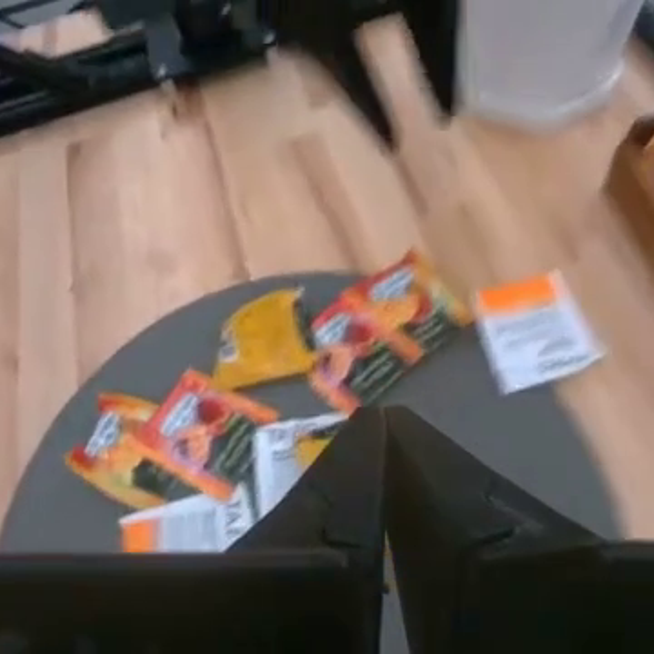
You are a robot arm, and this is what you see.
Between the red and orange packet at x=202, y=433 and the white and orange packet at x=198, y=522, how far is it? Around 56 mm
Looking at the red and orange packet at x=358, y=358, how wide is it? Around 63 mm
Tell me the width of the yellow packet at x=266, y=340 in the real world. Around 60 mm
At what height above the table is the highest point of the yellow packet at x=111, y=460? Around 15 mm
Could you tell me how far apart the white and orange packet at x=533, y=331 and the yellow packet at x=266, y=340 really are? Around 178 mm
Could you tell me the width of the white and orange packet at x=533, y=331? Around 68 mm
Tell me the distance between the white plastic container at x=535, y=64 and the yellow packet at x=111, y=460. Around 406 mm
